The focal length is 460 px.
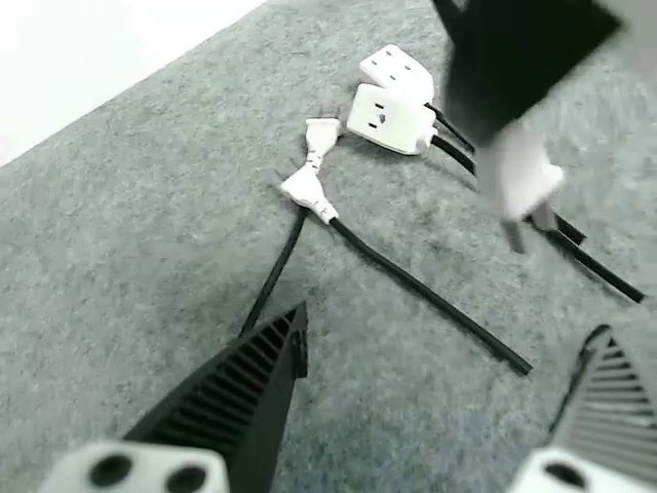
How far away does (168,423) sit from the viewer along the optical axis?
8.3 cm

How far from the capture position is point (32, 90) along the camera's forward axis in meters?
0.393

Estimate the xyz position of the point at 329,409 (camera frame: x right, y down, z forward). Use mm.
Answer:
(1, 76, 216)

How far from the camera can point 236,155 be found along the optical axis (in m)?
0.329

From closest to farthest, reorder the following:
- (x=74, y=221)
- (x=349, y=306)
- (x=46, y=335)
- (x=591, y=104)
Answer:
(x=349, y=306), (x=591, y=104), (x=46, y=335), (x=74, y=221)

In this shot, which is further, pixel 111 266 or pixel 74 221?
pixel 74 221

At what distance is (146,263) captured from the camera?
11.74 inches

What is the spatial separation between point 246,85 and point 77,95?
0.163 metres

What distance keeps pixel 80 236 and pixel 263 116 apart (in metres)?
0.157

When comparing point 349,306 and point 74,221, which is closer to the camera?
point 349,306

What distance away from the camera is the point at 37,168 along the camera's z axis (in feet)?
1.298

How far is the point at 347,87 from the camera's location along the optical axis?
1.091 ft

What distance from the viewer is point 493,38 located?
0.085m

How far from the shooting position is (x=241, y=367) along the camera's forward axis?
0.102m

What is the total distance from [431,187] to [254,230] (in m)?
0.110

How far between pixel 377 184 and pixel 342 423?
137mm

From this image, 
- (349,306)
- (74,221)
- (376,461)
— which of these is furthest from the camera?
(74,221)

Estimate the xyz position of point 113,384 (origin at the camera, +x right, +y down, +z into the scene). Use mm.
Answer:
(-119, 76, 258)

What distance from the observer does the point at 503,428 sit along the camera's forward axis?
0.633 ft

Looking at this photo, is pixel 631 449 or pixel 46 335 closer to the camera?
pixel 631 449

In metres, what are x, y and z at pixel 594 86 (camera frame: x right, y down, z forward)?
(0.155, -0.092, 0.269)

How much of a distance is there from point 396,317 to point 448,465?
68mm

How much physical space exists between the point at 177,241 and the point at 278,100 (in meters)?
0.132
